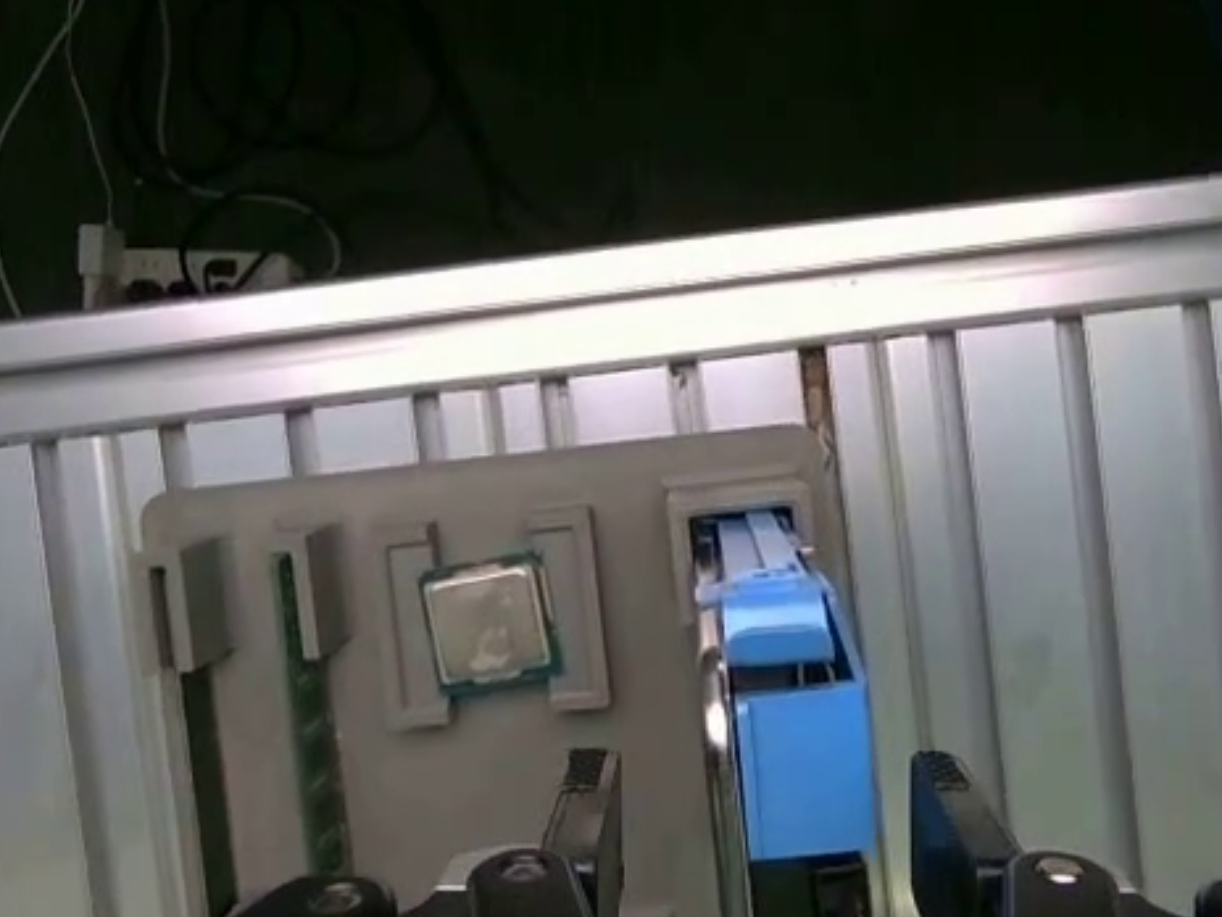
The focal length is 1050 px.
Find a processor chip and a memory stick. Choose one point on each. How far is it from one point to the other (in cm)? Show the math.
Processor chip: at (488, 623), depth ≈ 30.2 cm
Memory stick: at (314, 752), depth ≈ 29.7 cm
Gap in the image plane ≈ 6.1 cm
Depth gap = 30.2 - 29.7 = 0.5 cm
Total distance = √(gap in the image plane² + depth gap²) = √(6.1² + 0.5²) = 6.1 cm
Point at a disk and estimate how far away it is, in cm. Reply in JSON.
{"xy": [788, 702], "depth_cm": 16.3}
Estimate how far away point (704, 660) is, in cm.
18.2
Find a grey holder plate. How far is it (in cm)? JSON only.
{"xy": [628, 504], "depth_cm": 31.3}
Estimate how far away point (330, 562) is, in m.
0.304
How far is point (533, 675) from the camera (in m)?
0.304
